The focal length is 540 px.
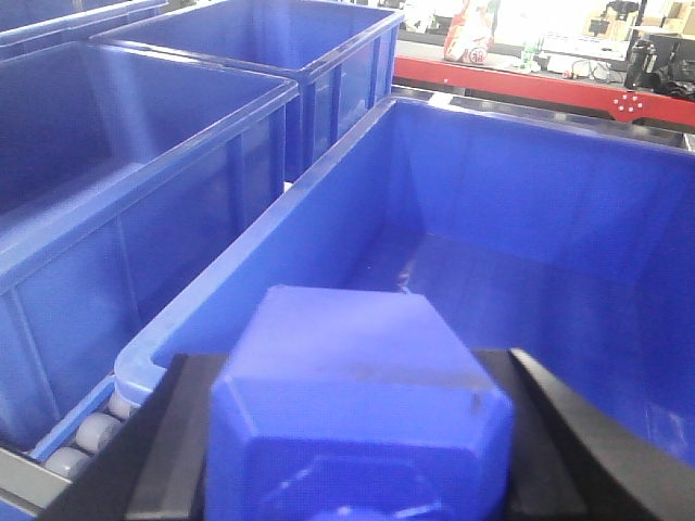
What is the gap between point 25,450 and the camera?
42.1cm

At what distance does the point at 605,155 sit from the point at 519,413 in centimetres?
56.4

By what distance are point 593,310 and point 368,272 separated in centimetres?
24.9

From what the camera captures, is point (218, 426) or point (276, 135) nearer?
point (218, 426)

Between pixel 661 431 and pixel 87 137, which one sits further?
pixel 87 137

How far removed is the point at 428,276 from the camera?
0.628 m

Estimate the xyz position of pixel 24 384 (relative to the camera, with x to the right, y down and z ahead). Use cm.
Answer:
(-23.5, 10.4, 39.6)

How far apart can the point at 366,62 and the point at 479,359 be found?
33.84 inches

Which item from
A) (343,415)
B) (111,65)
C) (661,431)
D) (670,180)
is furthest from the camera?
(111,65)

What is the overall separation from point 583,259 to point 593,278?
0.024 metres

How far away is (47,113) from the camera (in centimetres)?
72.3

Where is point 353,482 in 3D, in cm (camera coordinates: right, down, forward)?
(0.1, 2.9, 6.5)

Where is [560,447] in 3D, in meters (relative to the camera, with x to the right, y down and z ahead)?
(0.032, 0.031, 0.081)

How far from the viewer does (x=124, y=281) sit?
45.7cm

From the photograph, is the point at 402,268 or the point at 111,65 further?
the point at 111,65

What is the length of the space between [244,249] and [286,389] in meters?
0.308

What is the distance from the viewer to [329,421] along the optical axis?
0.217 ft

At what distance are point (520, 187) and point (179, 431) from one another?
1.970 feet

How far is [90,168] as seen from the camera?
78.7 centimetres

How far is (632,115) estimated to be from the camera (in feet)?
4.154

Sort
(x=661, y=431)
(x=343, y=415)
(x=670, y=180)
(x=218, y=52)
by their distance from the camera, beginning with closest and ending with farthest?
1. (x=343, y=415)
2. (x=661, y=431)
3. (x=670, y=180)
4. (x=218, y=52)

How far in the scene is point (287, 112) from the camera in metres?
0.673

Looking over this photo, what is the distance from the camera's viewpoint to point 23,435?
41.4cm
